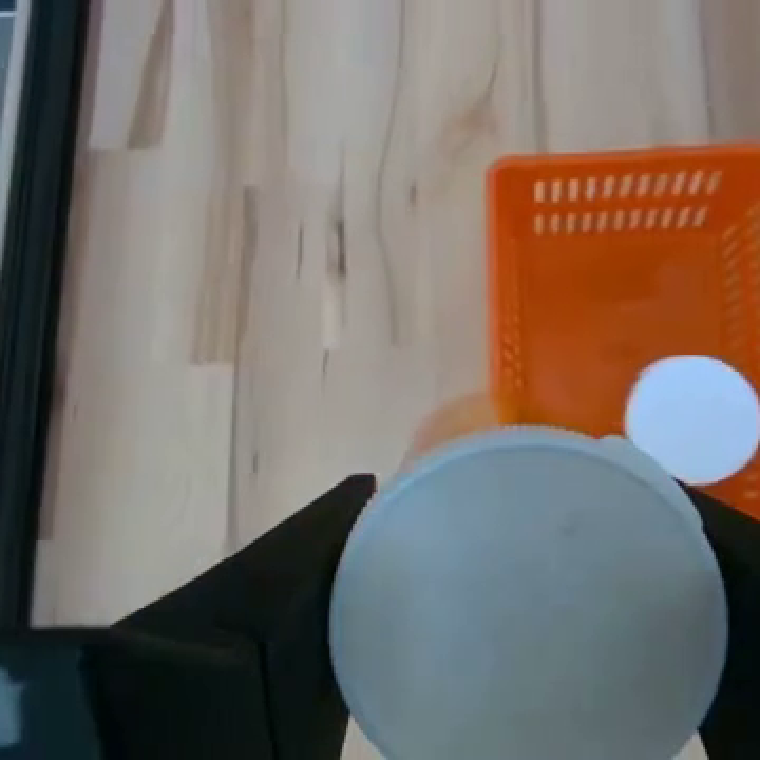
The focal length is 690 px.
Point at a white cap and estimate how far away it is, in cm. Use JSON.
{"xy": [693, 408], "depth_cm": 23.3}
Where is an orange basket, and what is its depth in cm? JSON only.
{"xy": [642, 260], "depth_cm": 31.1}
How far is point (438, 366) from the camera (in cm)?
31.7
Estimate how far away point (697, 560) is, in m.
0.08
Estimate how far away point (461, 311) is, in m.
0.32
